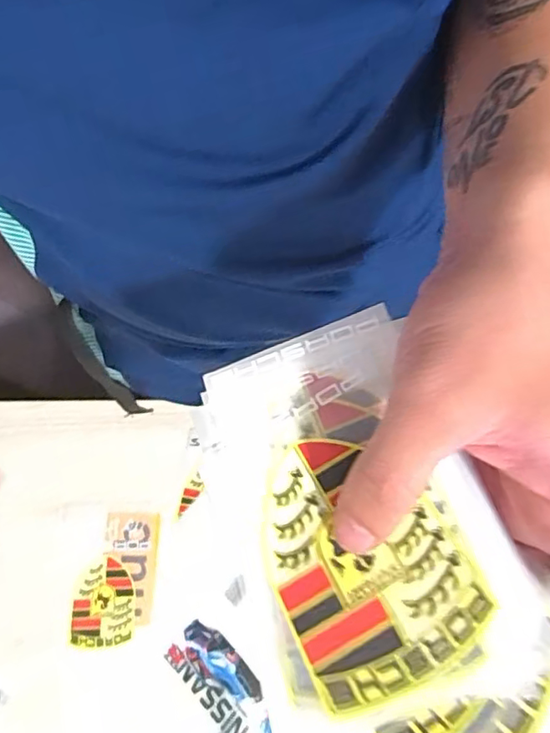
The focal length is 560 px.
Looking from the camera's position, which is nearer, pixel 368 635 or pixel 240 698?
pixel 368 635

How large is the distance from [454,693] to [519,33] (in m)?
0.248

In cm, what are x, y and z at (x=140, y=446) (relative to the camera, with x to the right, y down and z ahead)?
(-13.7, 7.8, 57.8)

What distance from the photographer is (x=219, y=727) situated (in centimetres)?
51.1

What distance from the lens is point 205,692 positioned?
518mm

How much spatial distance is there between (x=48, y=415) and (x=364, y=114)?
1.481ft

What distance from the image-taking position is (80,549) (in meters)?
0.546

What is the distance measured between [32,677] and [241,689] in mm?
179

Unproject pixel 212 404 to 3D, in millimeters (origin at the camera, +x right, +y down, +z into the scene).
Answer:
(-24, 14, 219)

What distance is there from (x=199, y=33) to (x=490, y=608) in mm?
223

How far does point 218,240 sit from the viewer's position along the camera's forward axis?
0.895ft

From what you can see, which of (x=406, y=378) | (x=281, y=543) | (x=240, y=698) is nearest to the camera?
(x=406, y=378)

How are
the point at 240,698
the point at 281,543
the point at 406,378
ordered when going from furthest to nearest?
1. the point at 240,698
2. the point at 281,543
3. the point at 406,378

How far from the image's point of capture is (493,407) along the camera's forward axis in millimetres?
166

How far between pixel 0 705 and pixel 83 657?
7.2 cm

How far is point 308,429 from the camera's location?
0.209m

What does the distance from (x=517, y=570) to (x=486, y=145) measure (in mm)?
150

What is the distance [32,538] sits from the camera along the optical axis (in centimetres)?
54.0

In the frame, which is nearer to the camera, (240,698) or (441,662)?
(441,662)

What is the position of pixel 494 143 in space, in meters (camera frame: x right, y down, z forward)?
(0.084, -0.086, 0.206)

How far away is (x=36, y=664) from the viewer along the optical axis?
516 millimetres

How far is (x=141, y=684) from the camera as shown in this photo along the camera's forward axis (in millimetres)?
517

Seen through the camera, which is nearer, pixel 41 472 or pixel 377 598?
pixel 377 598
